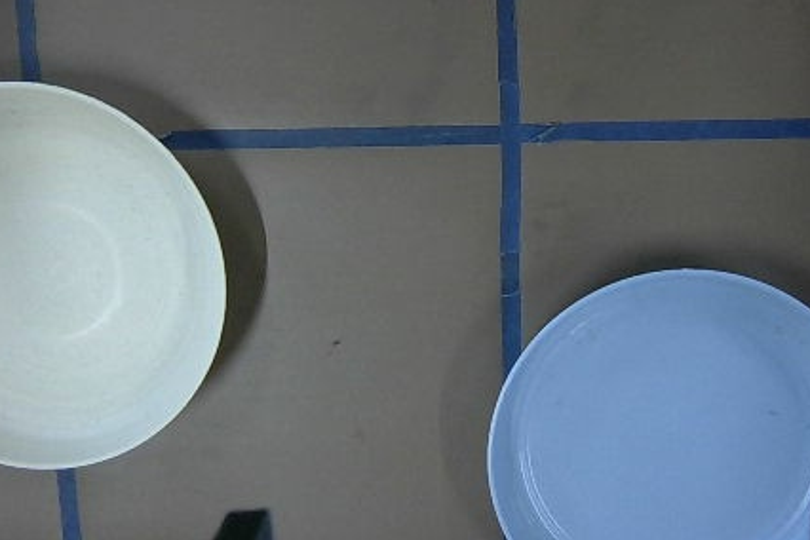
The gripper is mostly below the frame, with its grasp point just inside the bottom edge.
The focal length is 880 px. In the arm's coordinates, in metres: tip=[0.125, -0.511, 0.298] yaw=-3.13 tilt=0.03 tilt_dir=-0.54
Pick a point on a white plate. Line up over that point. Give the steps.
White plate: at (33, 274)
Where the gripper would land: (513, 262)
Error right in the image ≈ -0.254 m
Error up in the image ≈ -0.002 m
Image right, in the arm's axes = (cos(yaw), sin(yaw)) = (cos(-3.13), sin(-3.13)) = (-1.000, -0.012)
Image up, in the arm's axes = (-sin(yaw), cos(yaw)) = (0.012, -1.000)
Move = error right × image right + error up × image up = -0.254 × (-1.000, -0.012) + (-0.002) × (0.012, -1.000) = (0.254, 0.005) m
New position = tip + move = (0.125, -0.511) + (0.254, 0.005) = (0.379, -0.506) m
Distance to move = √(0.254² + 0.005²) = 0.254 m
Lined up to begin with (within 0.02 m)? 0.254 ≥ 0.02, so no
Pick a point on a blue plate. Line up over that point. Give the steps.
Blue plate: at (687, 449)
Where the gripper would land: (513, 262)
Error right in the image ≈ 0.092 m
Error up in the image ≈ -0.103 m
Image right, in the arm's axes = (cos(yaw), sin(yaw)) = (cos(-3.13), sin(-3.13)) = (-1.000, -0.012)
Image up, in the arm's axes = (-sin(yaw), cos(yaw)) = (0.012, -1.000)
Move = error right × image right + error up × image up = 0.092 × (-1.000, -0.012) + (-0.103) × (0.012, -1.000) = (-0.093, 0.102) m
New position = tip + move = (0.125, -0.511) + (-0.093, 0.102) = (0.032, -0.409) m
Distance to move = √((-0.093)² + 0.102²) = 0.138 m
Lined up to begin with (within 0.02 m)? 0.138 ≥ 0.02, so no
